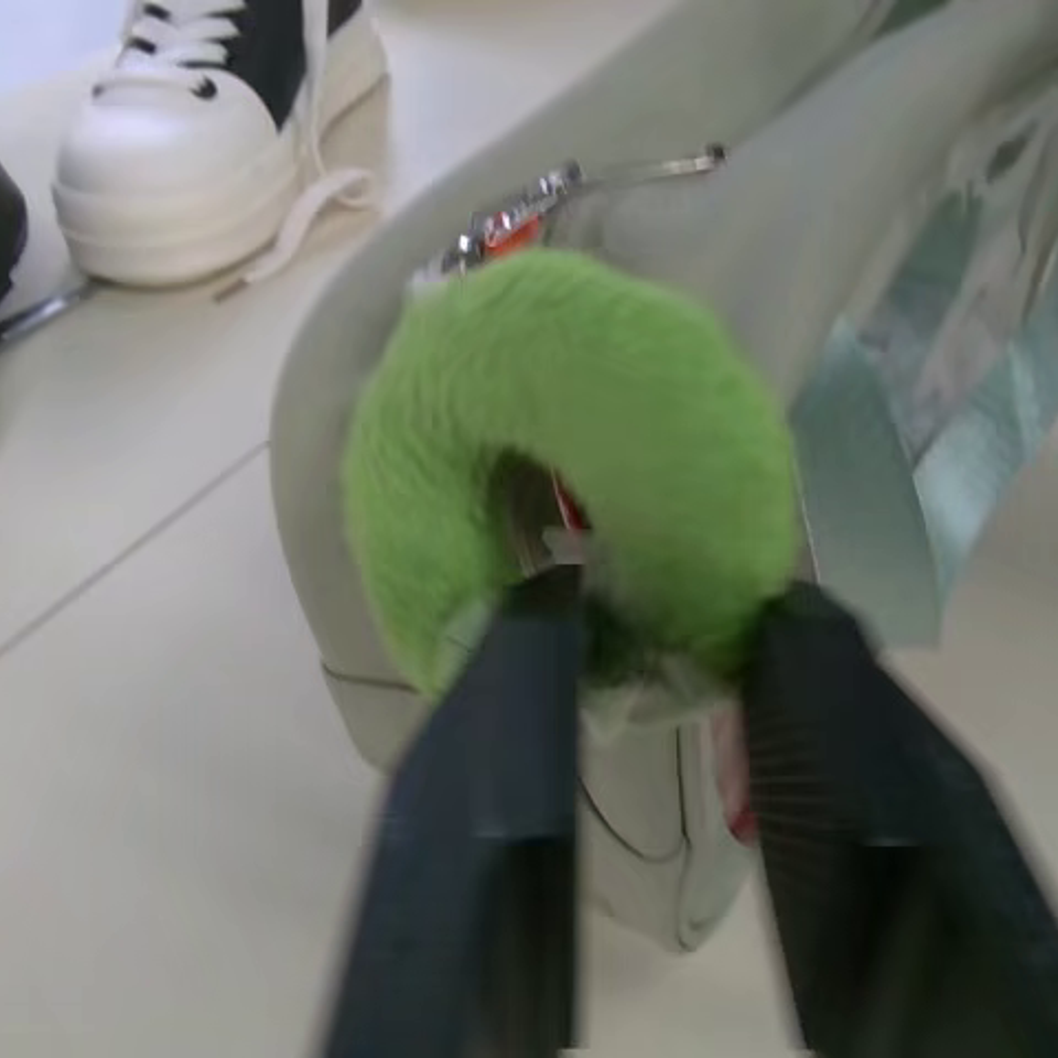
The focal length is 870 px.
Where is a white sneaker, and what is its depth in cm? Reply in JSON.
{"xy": [221, 124], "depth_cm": 36.1}
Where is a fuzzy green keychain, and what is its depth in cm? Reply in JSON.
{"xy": [596, 430], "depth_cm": 8.1}
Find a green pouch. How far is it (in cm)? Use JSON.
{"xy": [838, 245], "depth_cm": 11.4}
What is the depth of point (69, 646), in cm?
26.2
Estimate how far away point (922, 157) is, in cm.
13.0
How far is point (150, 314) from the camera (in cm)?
36.8
